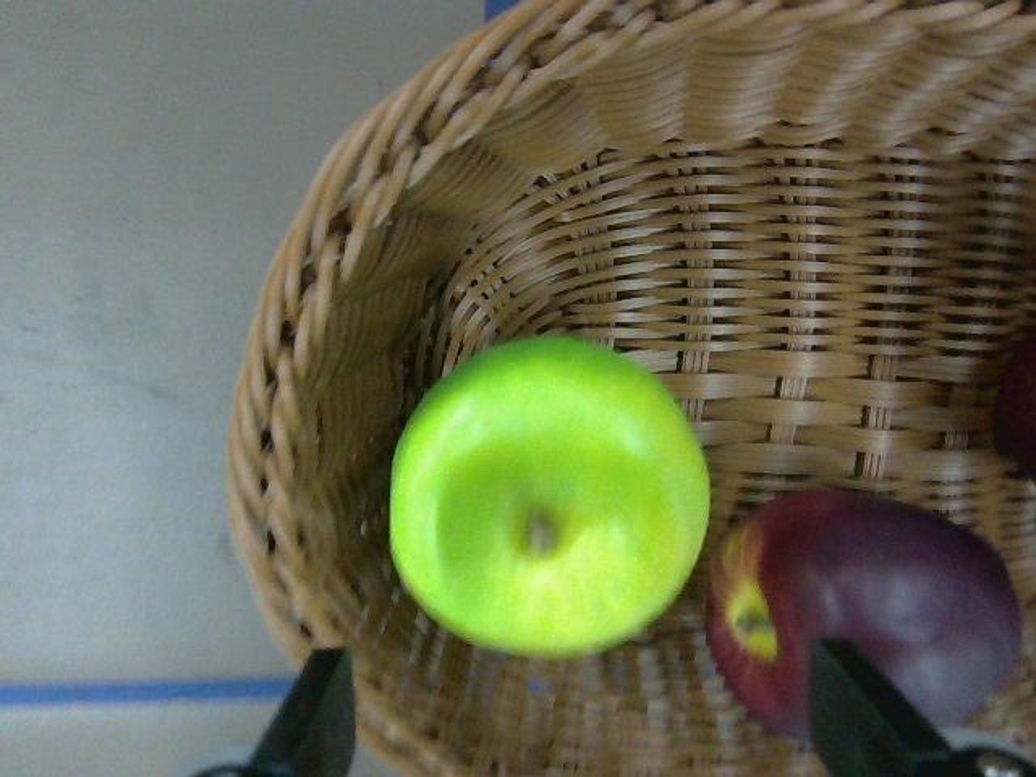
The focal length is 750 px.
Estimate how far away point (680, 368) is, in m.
0.245
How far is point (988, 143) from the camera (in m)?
0.228
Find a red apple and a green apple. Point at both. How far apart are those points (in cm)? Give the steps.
Red apple: pixel (879, 573), depth ≈ 20.7 cm
Green apple: pixel (547, 502), depth ≈ 18.4 cm
Gap in the image plane ≈ 9.5 cm
Depth gap = 20.7 − 18.4 = 2.3 cm
Distance = √(gap in the image plane² + depth gap²) = √(9.5² + 2.3²) = 9.8 cm
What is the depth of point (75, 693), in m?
0.266
